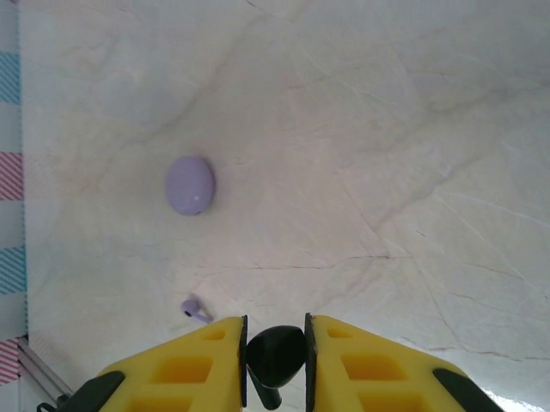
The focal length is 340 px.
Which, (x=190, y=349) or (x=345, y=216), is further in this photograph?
(x=345, y=216)

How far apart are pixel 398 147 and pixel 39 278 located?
59.8 cm

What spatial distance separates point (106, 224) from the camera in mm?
397

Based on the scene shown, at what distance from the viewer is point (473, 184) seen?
163mm

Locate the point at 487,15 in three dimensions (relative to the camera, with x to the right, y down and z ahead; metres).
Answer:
(0.101, -0.090, 0.156)

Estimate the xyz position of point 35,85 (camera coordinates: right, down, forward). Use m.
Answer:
(-0.365, -0.189, 0.518)

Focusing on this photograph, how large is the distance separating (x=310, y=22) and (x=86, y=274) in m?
0.403

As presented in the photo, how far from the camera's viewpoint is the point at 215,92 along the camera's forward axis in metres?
0.272

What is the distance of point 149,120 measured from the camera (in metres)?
0.330

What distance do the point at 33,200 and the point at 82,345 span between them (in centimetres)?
25.7

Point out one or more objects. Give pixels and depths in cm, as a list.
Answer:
- closed lavender case [190,184]: 26.6 cm
- small lavender earbud [196,309]: 29.3 cm

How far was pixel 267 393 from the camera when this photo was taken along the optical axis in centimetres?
9.7

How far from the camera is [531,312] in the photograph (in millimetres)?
152

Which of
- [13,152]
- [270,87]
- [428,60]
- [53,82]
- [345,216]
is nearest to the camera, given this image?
[428,60]

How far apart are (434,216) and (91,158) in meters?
0.392

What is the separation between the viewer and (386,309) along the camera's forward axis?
0.193m

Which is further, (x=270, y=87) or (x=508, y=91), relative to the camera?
(x=270, y=87)

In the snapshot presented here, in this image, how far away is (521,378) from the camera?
155 millimetres
